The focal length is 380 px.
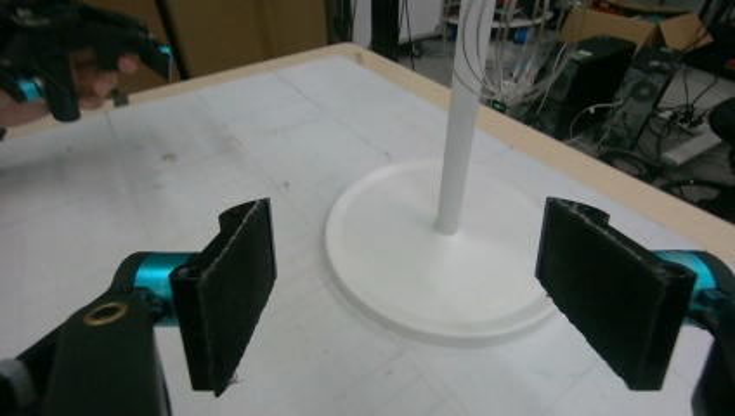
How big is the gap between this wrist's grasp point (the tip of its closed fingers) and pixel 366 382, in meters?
0.156

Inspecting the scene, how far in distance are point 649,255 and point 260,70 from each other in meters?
0.701

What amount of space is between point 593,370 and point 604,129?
164.1 centimetres

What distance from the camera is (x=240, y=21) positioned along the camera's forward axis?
1687mm

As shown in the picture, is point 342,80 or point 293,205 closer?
point 293,205

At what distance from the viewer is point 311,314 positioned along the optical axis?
0.270 m

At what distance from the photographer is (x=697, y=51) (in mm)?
2172

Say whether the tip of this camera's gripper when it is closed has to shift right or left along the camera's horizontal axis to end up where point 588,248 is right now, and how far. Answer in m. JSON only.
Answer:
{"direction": "right", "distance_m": 0.041}

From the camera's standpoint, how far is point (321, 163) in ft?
1.374

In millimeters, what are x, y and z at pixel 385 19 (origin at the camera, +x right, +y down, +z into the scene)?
(73, -733, 1468)

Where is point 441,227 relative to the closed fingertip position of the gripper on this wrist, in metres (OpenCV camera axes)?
(0.052, 0.010, 0.199)

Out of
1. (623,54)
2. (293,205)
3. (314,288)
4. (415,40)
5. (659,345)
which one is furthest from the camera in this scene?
(415,40)

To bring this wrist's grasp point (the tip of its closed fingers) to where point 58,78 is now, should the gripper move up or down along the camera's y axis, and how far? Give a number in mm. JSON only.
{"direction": "up", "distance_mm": 111}

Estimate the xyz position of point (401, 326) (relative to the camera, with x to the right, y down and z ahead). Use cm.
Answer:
(2.3, 8.0, 25.3)

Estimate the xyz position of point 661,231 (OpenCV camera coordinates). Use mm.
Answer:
(251, 20, 319)

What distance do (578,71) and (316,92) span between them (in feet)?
4.204

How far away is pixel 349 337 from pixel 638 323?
208 mm

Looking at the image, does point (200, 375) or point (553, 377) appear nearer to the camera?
point (200, 375)

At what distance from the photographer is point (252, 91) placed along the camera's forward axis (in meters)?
0.570

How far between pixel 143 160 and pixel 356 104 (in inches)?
10.83

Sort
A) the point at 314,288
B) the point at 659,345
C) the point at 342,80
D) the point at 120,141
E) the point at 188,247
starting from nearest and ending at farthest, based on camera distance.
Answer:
the point at 659,345, the point at 314,288, the point at 188,247, the point at 120,141, the point at 342,80

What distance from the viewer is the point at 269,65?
69.7 cm

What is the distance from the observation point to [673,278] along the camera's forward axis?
0.063m

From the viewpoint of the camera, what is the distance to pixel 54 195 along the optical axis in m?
0.386

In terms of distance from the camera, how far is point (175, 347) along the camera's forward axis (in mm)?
253

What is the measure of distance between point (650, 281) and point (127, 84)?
1.975 metres

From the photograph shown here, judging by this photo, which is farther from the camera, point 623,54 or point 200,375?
point 623,54
